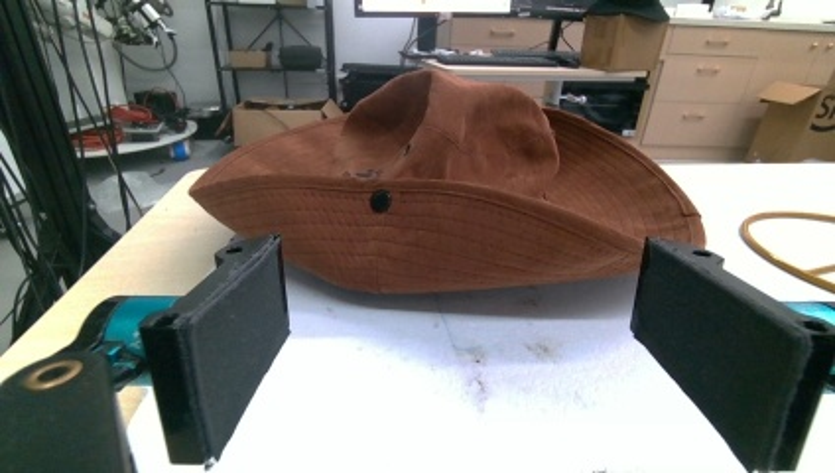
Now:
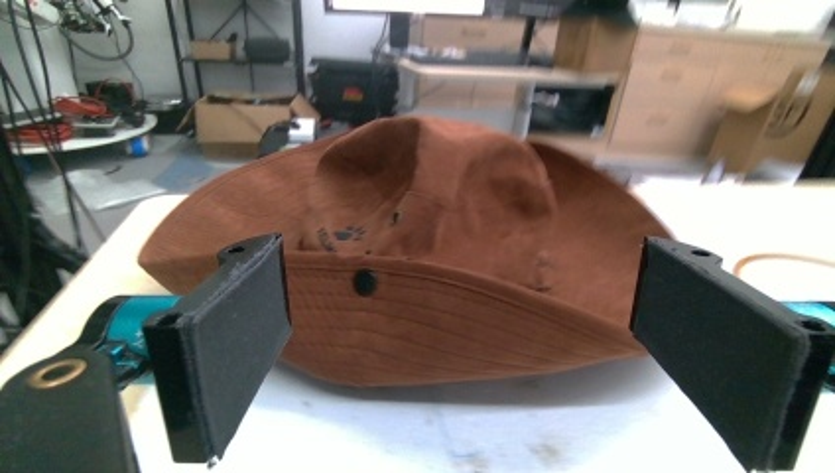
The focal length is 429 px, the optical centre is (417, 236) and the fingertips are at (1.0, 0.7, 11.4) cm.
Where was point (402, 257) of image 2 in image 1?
[414, 178]
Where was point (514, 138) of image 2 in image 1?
[521, 91]
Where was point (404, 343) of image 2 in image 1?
[413, 249]
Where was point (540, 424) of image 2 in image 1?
[536, 330]
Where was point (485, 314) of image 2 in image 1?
[483, 218]
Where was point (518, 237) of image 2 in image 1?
[524, 178]
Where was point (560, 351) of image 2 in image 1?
[549, 250]
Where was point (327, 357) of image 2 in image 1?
[347, 265]
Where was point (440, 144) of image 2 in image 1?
[449, 89]
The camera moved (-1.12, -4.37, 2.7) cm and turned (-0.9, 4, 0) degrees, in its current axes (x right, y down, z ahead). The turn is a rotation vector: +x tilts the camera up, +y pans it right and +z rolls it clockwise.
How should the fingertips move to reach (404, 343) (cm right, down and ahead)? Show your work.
Match in image 1: (413, 249)
Lens distortion: small
Corrected for the turn = (413, 249) rotated by (0.9, -4, 0) degrees = (383, 242)
Parallax in y = 242 - 343 = -101 px
Pixels from centre = 242 - 236 = 6 px
Depth = (focal length * move down - pixels from centre * move ahead) / parallax = (429 * (-4.37) - 6 * 2.7) / (-101) = (-1874.73 - 16.2) / (-101) = -1890.93 / (-101) = 18.7 cm
Right of the camera = (x - centre x) * depth / focal length = (404 - 417) * 18.7 / 429 = -0.6 cm
Down from the camera = (y - centre y) * depth / focal length = (343 - 236) * 18.7 / 429 = 4.7 cm
Offset = (right, down, depth) - fingertips = (-0.6, 4.7, 18.7) - (1.0, 0.7, 11.4) = (-1.6, 4.0, 7.3) cm
Between the fingers? no
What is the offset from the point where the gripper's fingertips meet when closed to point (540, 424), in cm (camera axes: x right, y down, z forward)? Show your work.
Match in image 1: (536, 330)
Lens distortion: small
Corrected for the turn = (536, 330) rotated by (0.9, -4, 0) degrees = (504, 321)
Parallax in y = 321 - 424 = -103 px
Pixels from centre = 321 - 236 = 85 px
Depth = (focal length * move down - pixels from centre * move ahead) / parallax = (429 * (-4.37) - 85 * 2.7) / (-103) = (-1874.73 - 229.5) / (-103) = -2104.23 / (-103) = 20.4 cm
Right of the camera = (x - centre x) * depth / focal length = (540 - 417) * 20.4 / 429 = 5.8 cm
Down from the camera = (y - centre y) * depth / focal length = (424 - 236) * 20.4 / 429 = 8.9 cm
Offset = (right, down, depth) - fingertips = (5.8, 8.9, 20.4) - (1.0, 0.7, 11.4) = (4.8, 8.2, 9.0) cm
Between the fingers? no
